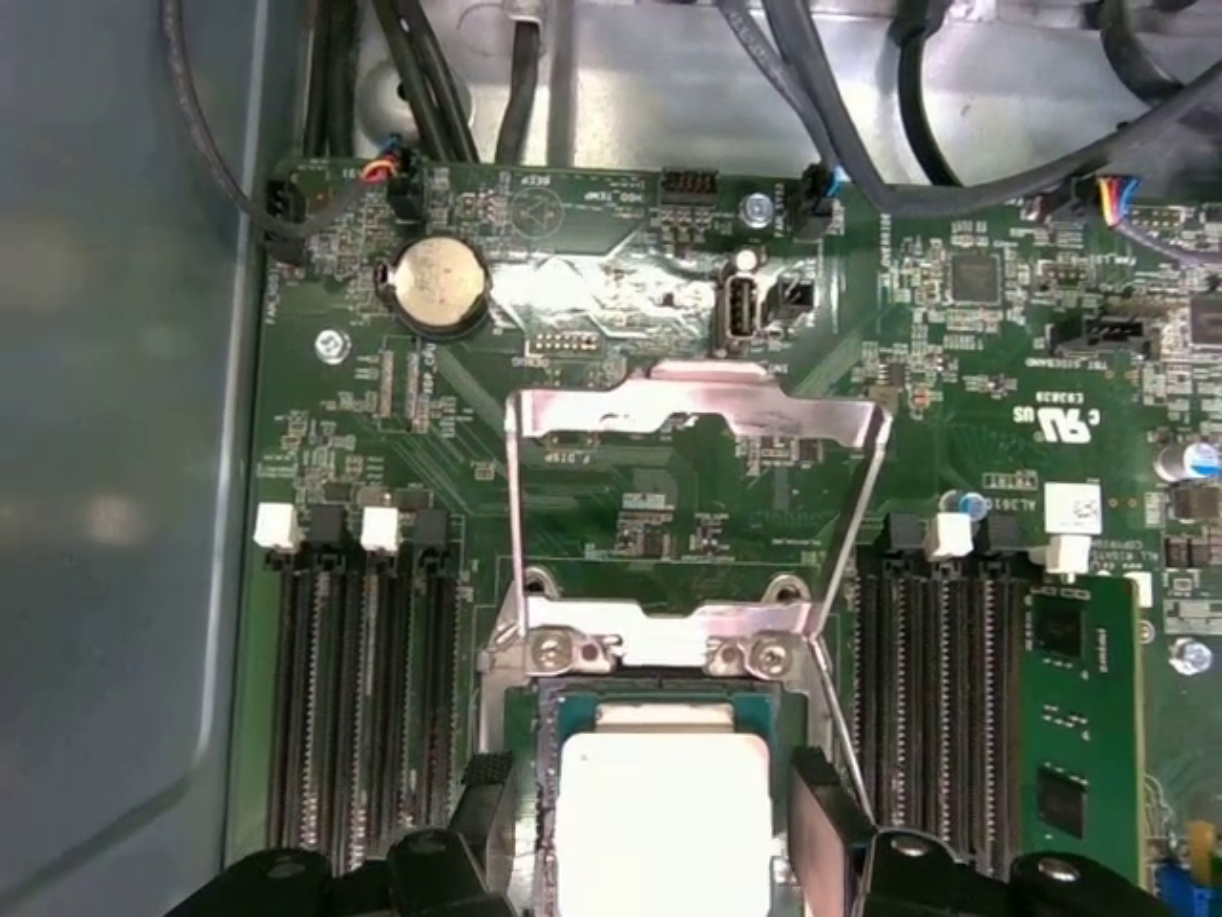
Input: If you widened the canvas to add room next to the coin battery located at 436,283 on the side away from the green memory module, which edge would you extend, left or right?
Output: left
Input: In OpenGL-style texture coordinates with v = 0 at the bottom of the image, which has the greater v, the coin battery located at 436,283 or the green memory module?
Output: the coin battery
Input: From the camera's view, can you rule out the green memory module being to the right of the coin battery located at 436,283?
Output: no
